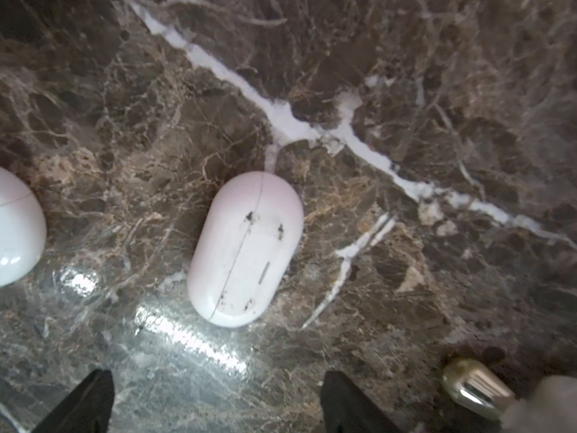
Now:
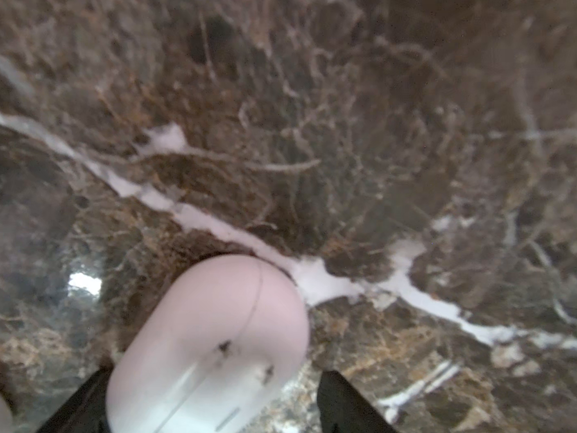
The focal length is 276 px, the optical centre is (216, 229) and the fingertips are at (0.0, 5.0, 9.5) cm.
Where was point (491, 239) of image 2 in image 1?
[407, 99]
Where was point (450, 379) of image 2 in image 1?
[389, 233]
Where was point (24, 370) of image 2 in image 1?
[61, 188]
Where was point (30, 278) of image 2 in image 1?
[79, 98]
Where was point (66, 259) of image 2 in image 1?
[107, 83]
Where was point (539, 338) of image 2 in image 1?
[452, 197]
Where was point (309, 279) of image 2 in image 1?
[280, 121]
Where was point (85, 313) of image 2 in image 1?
[114, 136]
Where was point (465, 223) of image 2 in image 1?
[388, 82]
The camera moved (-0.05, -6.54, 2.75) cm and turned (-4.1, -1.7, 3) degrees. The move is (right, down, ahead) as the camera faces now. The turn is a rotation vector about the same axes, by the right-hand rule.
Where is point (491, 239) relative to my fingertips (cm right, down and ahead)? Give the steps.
In image 1: (407, 99)
Lens distortion: small
Corrected for the turn = (407, 99) rotated by (4.1, 1.7, -3) degrees = (419, 60)
Shift in y = 60 - 239 = -179 px
Pixels from centre = 60 - 229 = -169 px
Depth = (focal length * move down - pixels from centre * move ahead) / shift = (276 * (-6.54) - (-169) * 2.75) / (-179) = (-1805.04 - (-464.75)) / (-179) = -1340.29 / (-179) = 7.5 cm
Right of the camera = (x - centre x) * depth / focal length = (491 - 216) * 7.5 / 276 = 7.5 cm
Down from the camera = (y - centre y) * depth / focal length = (239 - 229) * 7.5 / 276 = 0.3 cm
From the fingertips = (right, down, depth) - fingertips = (7.5, 0.3, 7.5) - (0.0, 5.0, 9.5) = (7.5, -4.7, -2.0) cm
Between the fingers? no
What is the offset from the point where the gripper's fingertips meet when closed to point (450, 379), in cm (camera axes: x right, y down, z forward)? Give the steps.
In image 1: (389, 233)
Lens distortion: small
Corrected for the turn = (389, 233) rotated by (4.1, 1.7, -3) degrees = (401, 204)
Shift in y = 204 - 379 = -175 px
Pixels from centre = 204 - 229 = -25 px
Depth = (focal length * move down - pixels from centre * move ahead) / shift = (276 * (-6.54) - (-25) * 2.75) / (-175) = (-1805.04 - (-68.75)) / (-175) = -1736.29 / (-175) = 9.9 cm
Right of the camera ≈ 8.5 cm
Down from the camera ≈ 5.1 cm
From the fingertips = (right, down, depth) - fingertips = (8.5, 5.1, 9.9) - (0.0, 5.0, 9.5) = (8.5, 0.1, 0.4) cm
Between the fingers? no
